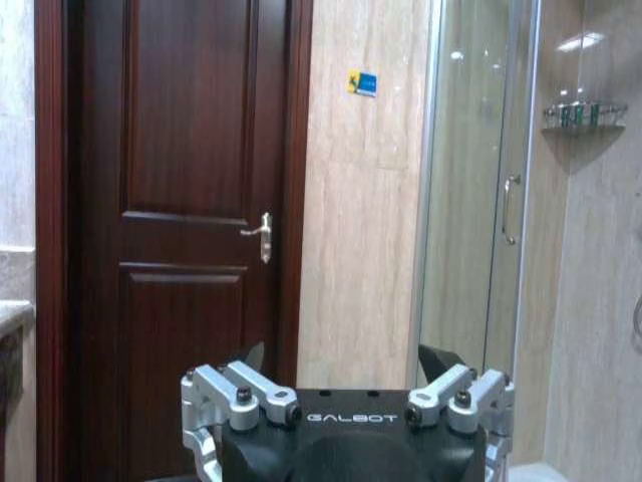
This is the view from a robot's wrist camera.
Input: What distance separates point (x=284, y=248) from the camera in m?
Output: The camera is 1.24 metres from point (x=284, y=248).
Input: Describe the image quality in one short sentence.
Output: The photo is evenly lit and mostly clear, though slightly soft in fine detail.
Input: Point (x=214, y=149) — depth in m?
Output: Approximately 1.24 metres.
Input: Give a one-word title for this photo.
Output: Bathroom
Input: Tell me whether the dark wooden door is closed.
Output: Yes, it's closed.
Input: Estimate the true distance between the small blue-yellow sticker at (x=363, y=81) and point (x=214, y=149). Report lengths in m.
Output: It comes to 0.62 metres.
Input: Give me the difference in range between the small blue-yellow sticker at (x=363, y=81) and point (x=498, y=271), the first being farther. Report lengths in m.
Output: I'd say 0.27 metres.
